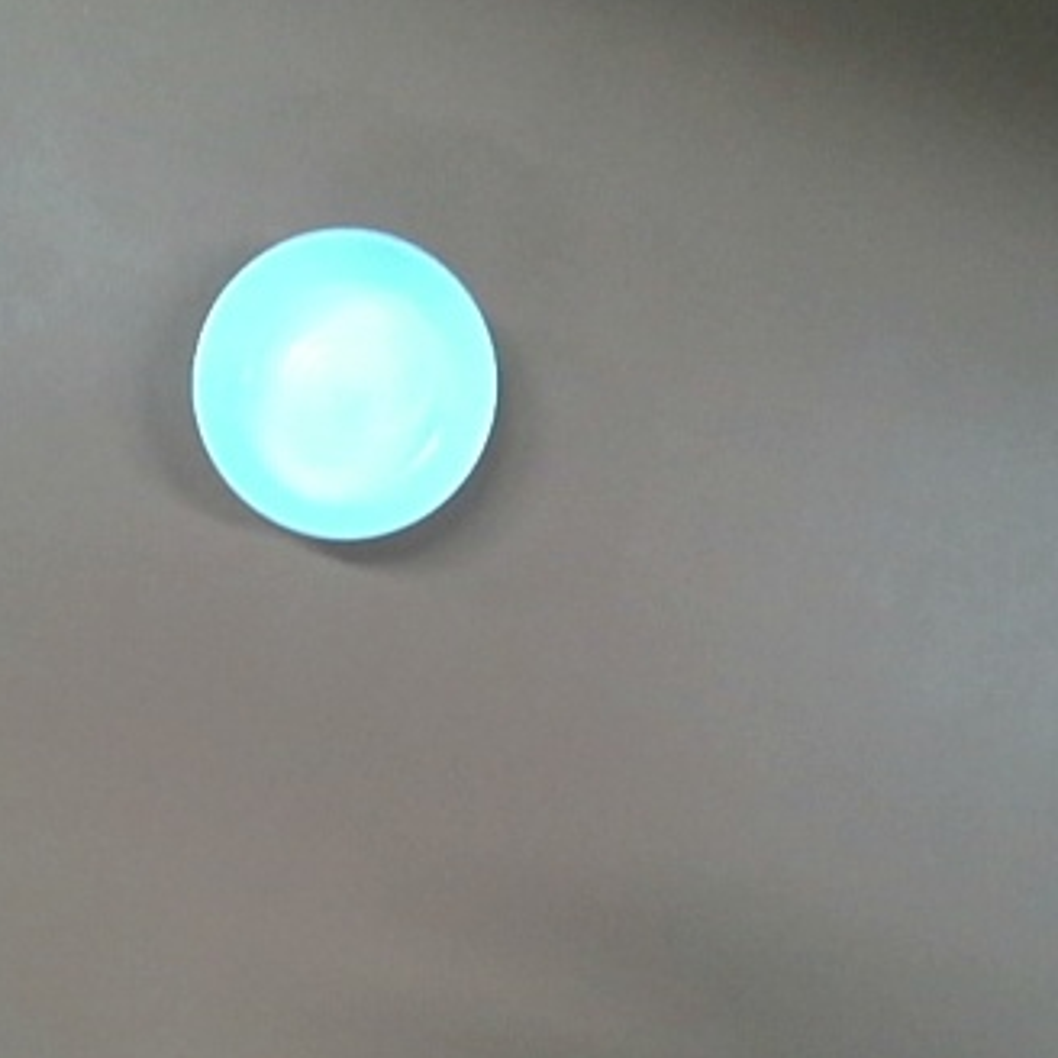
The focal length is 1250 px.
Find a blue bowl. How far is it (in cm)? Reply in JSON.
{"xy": [343, 385], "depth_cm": 53.0}
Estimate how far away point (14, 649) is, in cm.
55.1
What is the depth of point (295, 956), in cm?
56.7
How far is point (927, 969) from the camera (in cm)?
56.6
